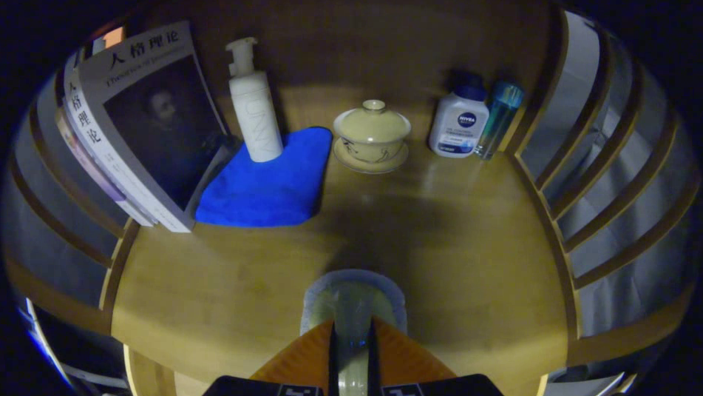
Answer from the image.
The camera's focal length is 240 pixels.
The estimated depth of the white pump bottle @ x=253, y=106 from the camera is 225 millimetres.
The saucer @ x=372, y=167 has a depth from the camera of 264 millimetres.
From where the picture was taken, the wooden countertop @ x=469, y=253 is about 204 millimetres away.
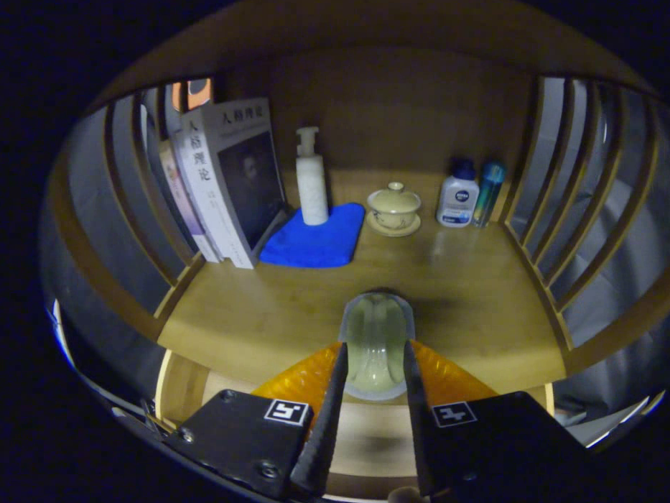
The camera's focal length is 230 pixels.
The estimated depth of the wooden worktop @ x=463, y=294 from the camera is 254 millimetres.
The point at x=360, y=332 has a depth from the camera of 180 millimetres.
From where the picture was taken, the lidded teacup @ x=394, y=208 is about 319 millimetres away.
